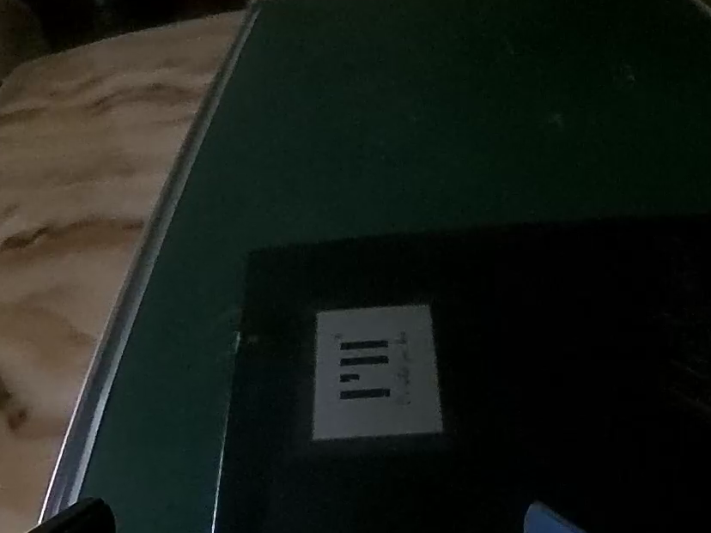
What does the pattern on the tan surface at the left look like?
It has wavy, darker brown streaks, like marble or wood grain.
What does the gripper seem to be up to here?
Approaching a flat black object
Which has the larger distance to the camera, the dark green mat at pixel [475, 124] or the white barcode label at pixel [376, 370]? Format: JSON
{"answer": "dark green mat"}
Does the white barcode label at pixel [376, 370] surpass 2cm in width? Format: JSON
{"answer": true}
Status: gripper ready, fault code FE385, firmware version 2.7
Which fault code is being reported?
FE385
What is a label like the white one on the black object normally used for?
Identifying or marking an item
